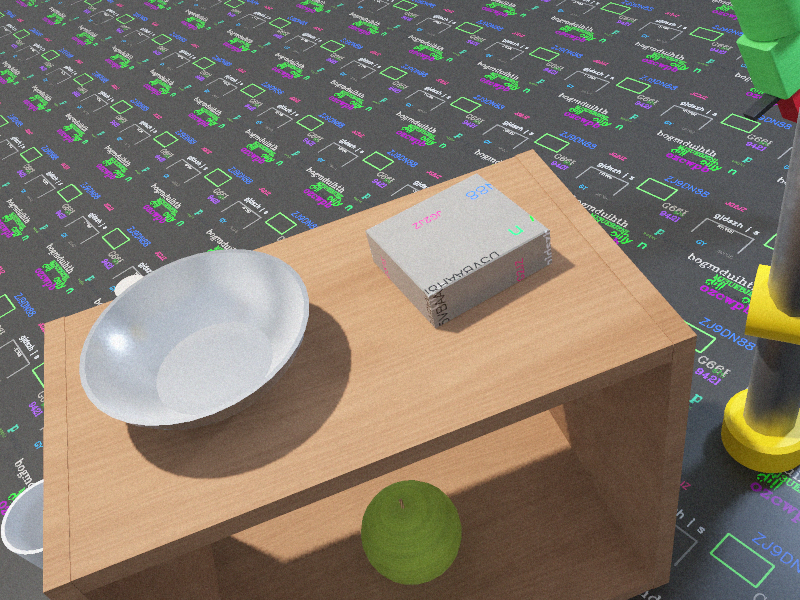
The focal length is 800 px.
[request] From the camera's point of view, which is nearer: pixel (394, 68) or the box at (459, 248)?
[reply] Out of pixel (394, 68) and the box at (459, 248), closest to the camera is the box at (459, 248).
[request] What's the camera's distance to the bowl at (195, 340), in centimetres? A rough figure will do.
[reply] Looking through the camera, the bowl at (195, 340) is about 48 centimeters away.
[request] Can you tell me whether pixel (578, 468) or pixel (95, 464) is closer to the camera?
[reply] Of pixel (578, 468) and pixel (95, 464), the camera is closer to pixel (95, 464).
[request] the depth at pixel (9, 440), in centimetres? A rough figure will do.
[reply] In camera coordinates, pixel (9, 440) has a depth of 85 centimeters.
[request] Compared with pixel (787, 231), is pixel (630, 212) closer to the camera? Answer yes or no.
[reply] no
[request] How long would a straight line from the bowl at (195, 340) to the box at (459, 248) be, in centimetres? A rough figure will do.
[reply] The bowl at (195, 340) and the box at (459, 248) sit about 17 centimeters from each other.
